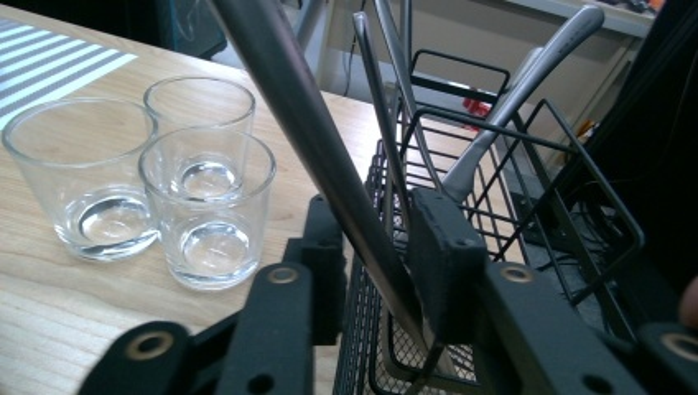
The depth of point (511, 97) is 0.225 meters.
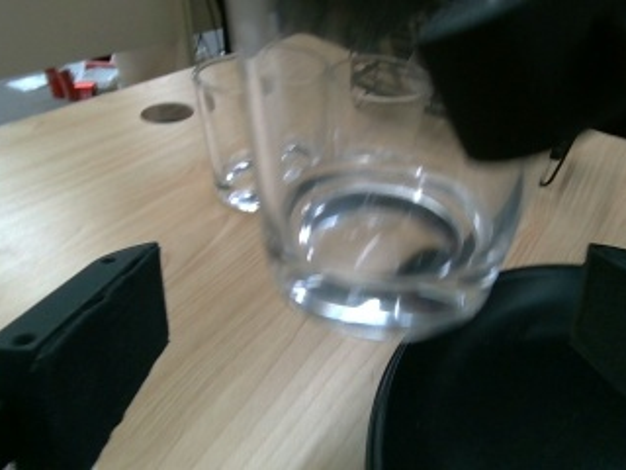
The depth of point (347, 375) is 0.197 meters.
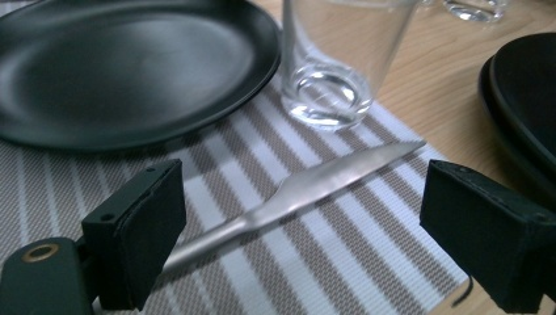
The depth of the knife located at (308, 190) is 0.161 meters.
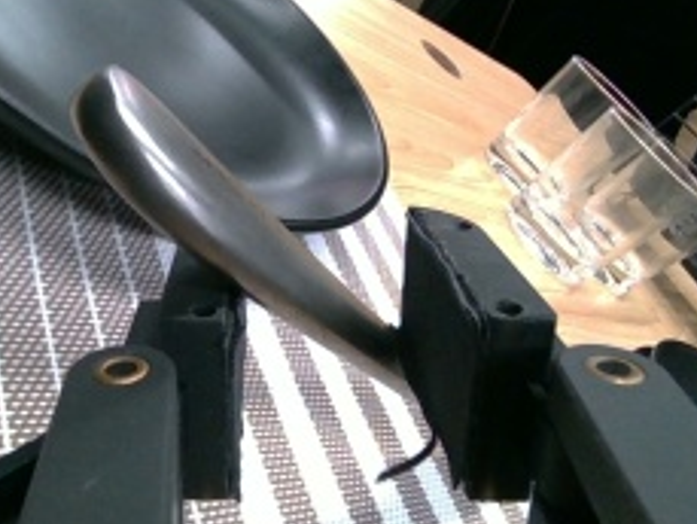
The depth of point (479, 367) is 0.079 meters.
